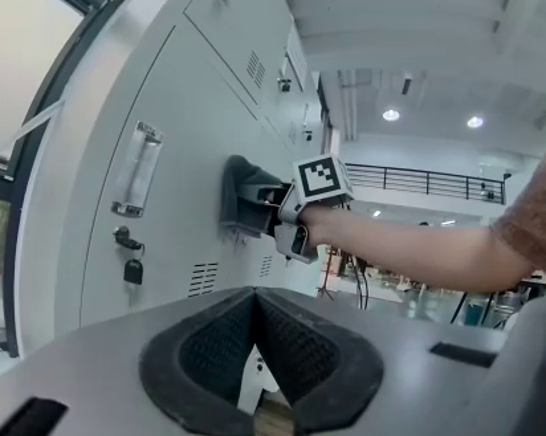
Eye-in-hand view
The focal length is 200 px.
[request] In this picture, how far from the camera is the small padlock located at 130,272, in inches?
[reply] 7.2
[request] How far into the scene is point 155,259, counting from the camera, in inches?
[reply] 9.4
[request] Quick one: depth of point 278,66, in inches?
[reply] 18.3
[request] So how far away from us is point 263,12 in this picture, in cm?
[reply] 34.2
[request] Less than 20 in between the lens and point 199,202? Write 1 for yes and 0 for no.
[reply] 1
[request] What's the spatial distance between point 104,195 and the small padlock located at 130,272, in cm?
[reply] 8.7
